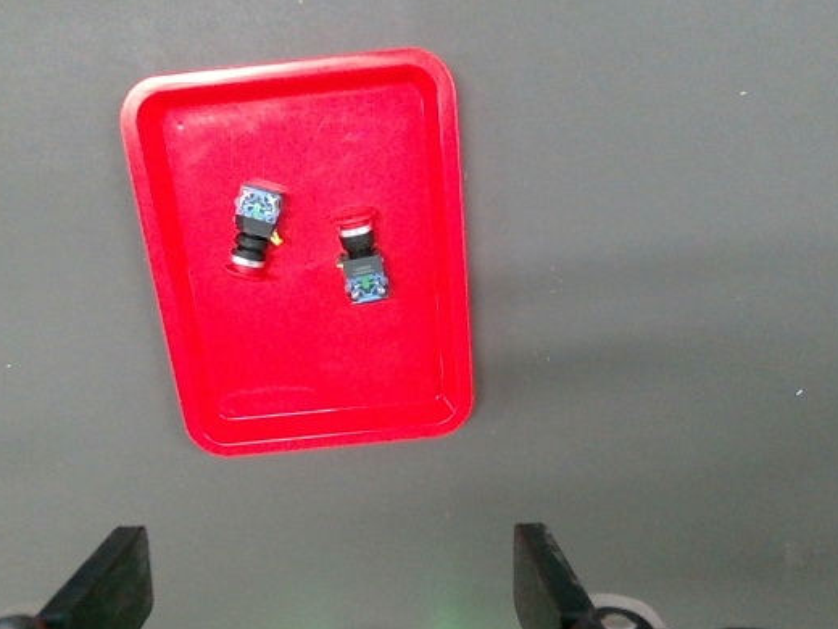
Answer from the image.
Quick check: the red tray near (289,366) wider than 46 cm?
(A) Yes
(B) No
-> (B) No
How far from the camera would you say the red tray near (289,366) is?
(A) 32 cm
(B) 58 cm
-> (B) 58 cm
